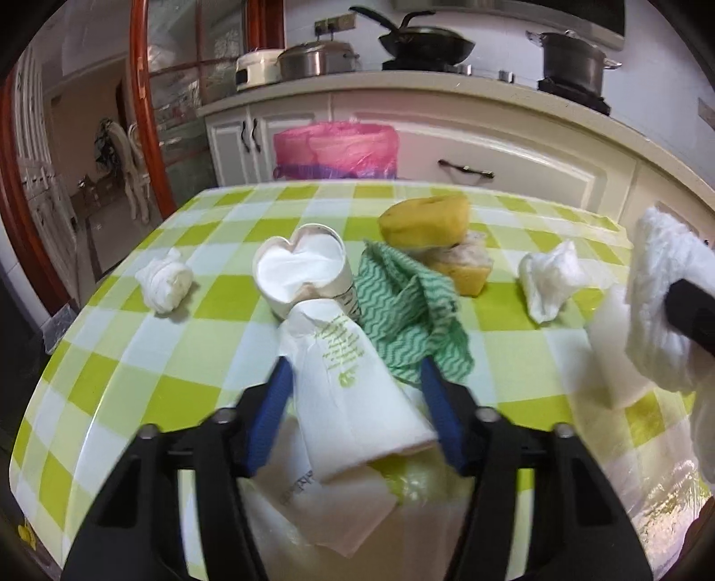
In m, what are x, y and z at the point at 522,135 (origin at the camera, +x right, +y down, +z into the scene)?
(0.330, -0.317, 0.408)

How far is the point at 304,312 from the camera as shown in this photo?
128 mm

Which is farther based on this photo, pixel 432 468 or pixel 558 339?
pixel 558 339

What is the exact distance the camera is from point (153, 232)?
33.8cm

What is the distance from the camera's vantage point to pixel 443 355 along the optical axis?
6.36 inches

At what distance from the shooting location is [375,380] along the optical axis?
0.337 feet

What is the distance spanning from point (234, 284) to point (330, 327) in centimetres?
15.2

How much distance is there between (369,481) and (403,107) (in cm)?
66.4

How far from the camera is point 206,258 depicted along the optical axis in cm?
26.8

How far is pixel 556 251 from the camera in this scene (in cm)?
16.6

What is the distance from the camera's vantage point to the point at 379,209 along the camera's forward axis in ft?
1.096

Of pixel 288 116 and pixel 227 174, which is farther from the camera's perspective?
pixel 227 174

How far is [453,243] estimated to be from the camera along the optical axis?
7.40 inches

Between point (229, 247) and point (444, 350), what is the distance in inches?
9.66

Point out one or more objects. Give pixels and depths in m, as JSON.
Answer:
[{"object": "pink liner", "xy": [335, 150], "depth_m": 0.418}, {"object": "green wavy cloth", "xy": [411, 309], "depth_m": 0.165}, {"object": "green-checked table", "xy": [134, 358], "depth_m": 0.168}, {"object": "yellow sponge", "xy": [425, 221], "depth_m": 0.190}, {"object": "crushed paper cup", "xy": [300, 273], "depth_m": 0.148}]

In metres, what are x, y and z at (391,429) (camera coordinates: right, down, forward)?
(0.012, 0.047, 0.088)

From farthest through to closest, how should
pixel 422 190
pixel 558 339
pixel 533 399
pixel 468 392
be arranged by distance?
pixel 422 190 → pixel 558 339 → pixel 533 399 → pixel 468 392

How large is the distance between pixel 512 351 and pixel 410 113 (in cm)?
57.2
